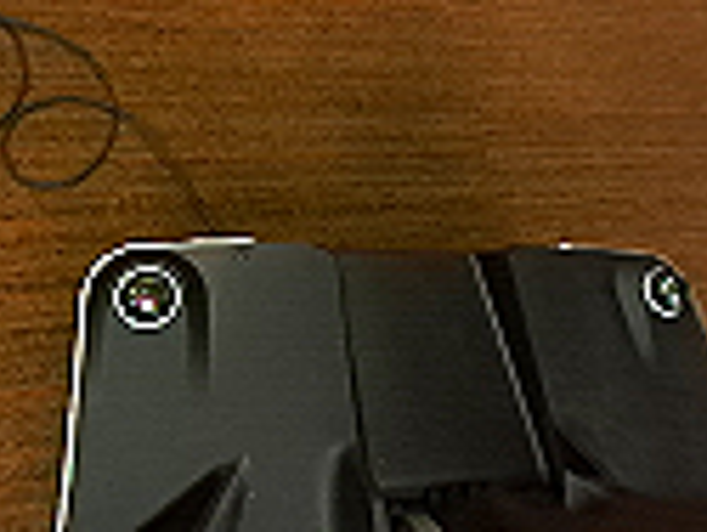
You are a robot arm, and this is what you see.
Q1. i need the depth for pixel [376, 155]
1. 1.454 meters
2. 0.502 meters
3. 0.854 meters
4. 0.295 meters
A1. 3. 0.854 meters

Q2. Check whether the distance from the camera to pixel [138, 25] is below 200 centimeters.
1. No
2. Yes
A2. 2. Yes

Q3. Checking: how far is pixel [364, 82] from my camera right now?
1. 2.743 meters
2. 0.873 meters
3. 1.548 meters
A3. 2. 0.873 meters

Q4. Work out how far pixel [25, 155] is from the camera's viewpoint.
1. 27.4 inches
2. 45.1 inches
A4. 1. 27.4 inches

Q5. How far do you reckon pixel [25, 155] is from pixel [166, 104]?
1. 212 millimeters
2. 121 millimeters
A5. 1. 212 millimeters

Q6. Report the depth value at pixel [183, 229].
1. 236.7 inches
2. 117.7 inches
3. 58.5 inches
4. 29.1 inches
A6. 4. 29.1 inches

